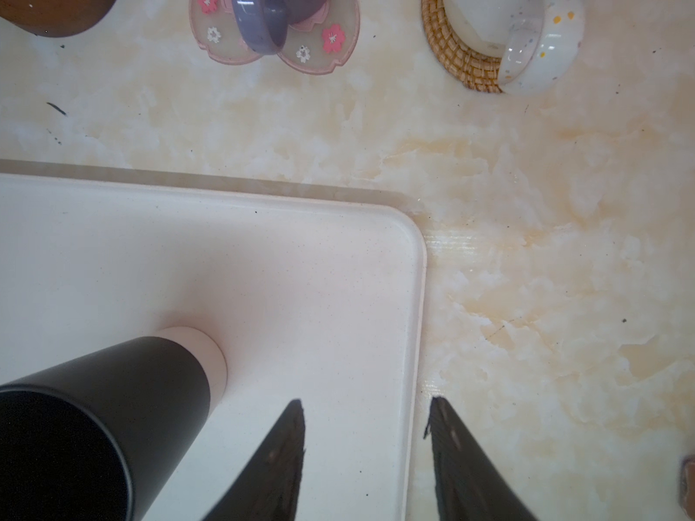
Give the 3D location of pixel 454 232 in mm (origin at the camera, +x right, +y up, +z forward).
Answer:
(80, 19, 211)

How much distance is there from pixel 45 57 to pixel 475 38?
0.301 m

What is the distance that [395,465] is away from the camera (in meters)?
0.227

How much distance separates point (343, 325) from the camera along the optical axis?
221mm

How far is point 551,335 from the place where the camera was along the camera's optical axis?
21.3cm

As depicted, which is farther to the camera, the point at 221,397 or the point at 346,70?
the point at 221,397

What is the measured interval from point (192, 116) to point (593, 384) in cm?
35.4

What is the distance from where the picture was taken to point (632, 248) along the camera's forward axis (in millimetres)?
203

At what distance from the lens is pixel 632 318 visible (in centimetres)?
20.7

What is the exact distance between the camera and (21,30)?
220mm

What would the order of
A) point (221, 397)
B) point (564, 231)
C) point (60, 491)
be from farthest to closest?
point (221, 397) > point (564, 231) > point (60, 491)

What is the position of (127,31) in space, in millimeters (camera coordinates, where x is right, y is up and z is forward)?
(-157, 154, 215)

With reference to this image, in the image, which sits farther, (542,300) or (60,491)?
(542,300)

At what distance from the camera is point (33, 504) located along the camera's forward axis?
0.157m

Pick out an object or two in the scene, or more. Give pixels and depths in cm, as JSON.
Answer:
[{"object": "rattan mat", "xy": [437, 44], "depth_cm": 19.4}]

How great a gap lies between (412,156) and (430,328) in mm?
120

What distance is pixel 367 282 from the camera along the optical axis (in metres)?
0.216

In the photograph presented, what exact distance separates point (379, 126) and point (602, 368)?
0.783 ft
